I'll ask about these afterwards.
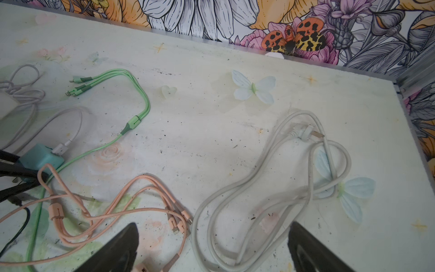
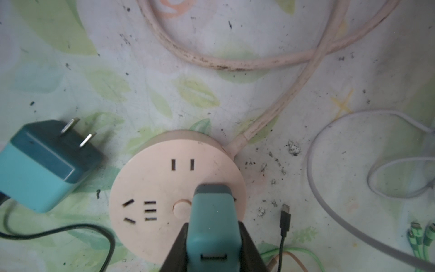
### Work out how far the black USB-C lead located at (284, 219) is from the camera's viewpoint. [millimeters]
159 mm

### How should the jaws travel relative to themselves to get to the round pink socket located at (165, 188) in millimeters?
left by 30 mm, up by 18 mm, forward by 15 mm

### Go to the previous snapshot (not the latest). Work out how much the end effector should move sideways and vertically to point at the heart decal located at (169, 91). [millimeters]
left by 91 mm, up by 34 mm

